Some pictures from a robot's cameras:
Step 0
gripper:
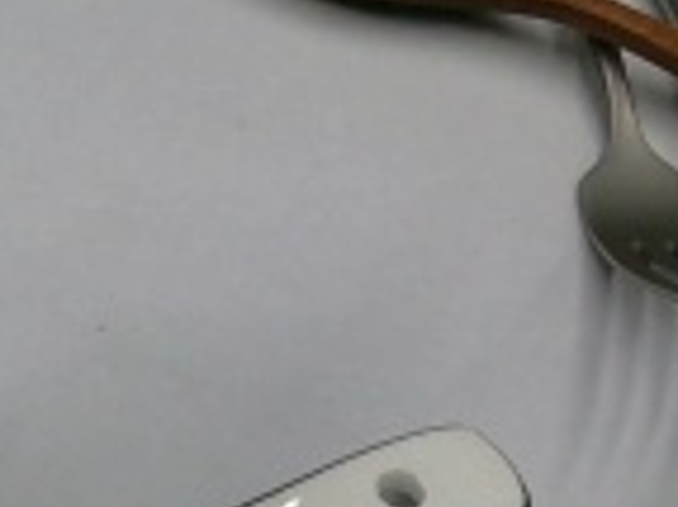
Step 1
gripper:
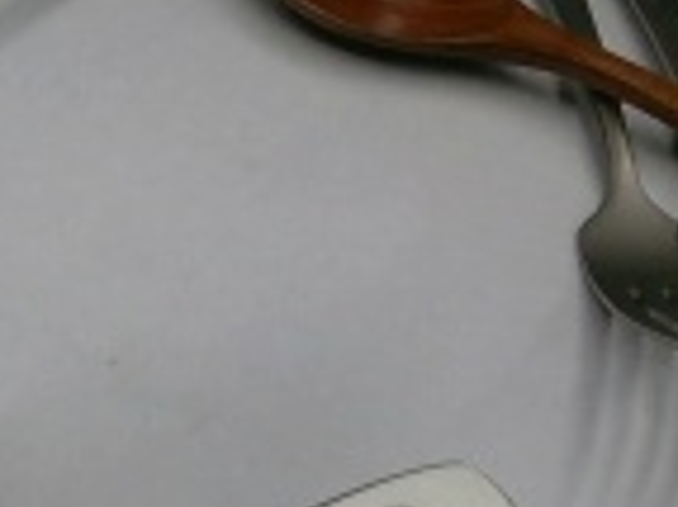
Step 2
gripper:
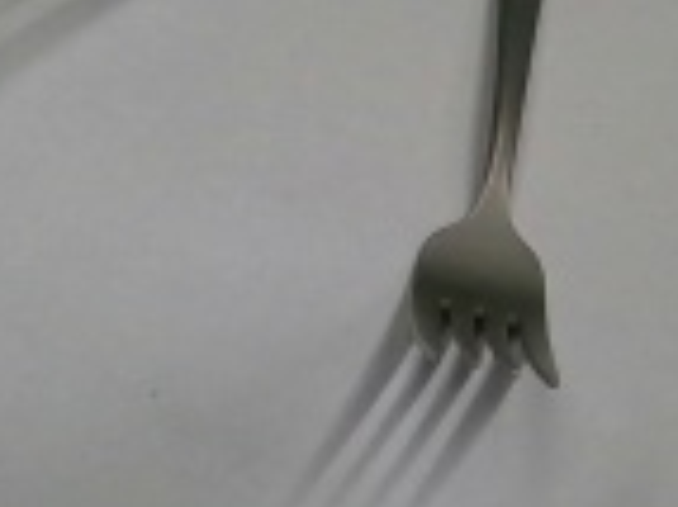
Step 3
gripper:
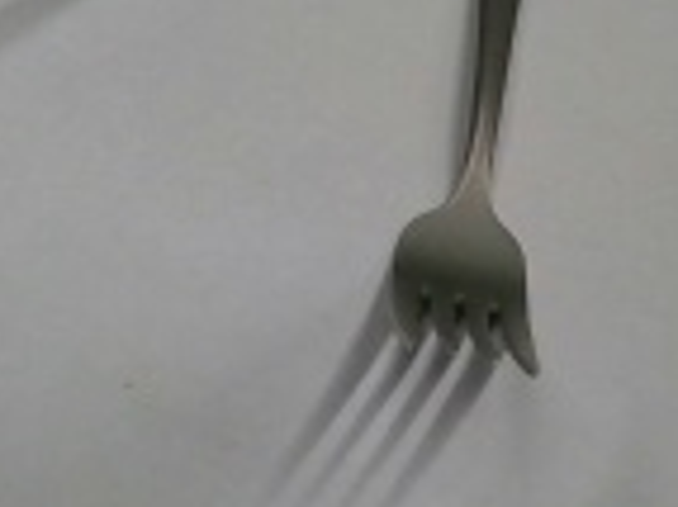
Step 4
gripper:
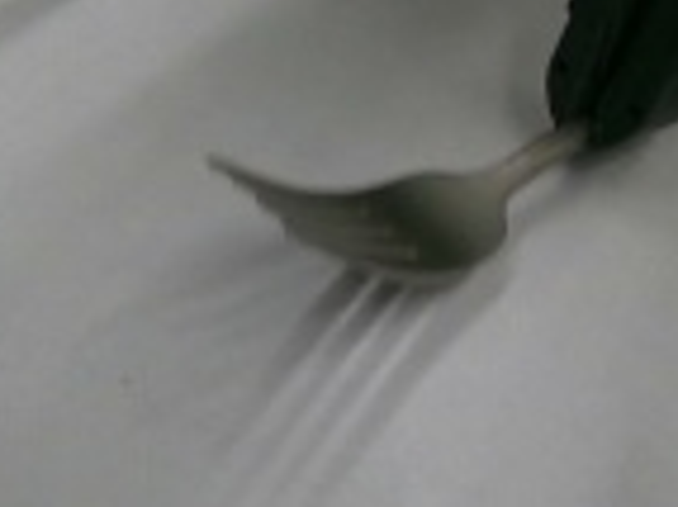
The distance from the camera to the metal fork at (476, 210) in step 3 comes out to 0.192m.
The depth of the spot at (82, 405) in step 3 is 0.151m.
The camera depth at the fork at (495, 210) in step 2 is 0.197m.
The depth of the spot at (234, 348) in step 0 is 0.157m.
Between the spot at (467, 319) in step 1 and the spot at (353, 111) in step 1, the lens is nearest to the spot at (467, 319) in step 1.
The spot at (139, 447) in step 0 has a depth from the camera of 0.145m.
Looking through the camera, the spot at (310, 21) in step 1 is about 0.230m away.
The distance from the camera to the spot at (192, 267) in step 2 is 0.177m.
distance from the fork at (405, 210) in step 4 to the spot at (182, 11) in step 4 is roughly 0.080m
